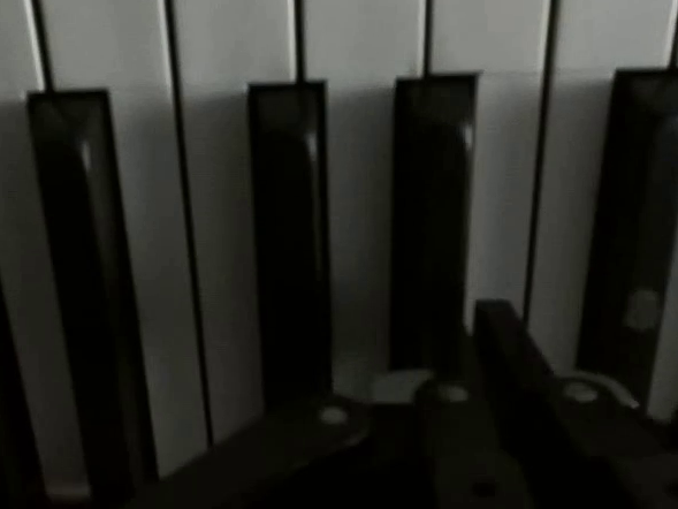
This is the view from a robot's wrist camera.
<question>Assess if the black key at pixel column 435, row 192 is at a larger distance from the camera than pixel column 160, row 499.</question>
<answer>Yes.</answer>
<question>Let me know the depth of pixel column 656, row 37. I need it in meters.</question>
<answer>0.161</answer>
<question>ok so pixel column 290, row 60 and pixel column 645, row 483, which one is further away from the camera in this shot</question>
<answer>pixel column 290, row 60</answer>
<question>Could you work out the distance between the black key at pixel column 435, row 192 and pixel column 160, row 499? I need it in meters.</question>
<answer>0.085</answer>
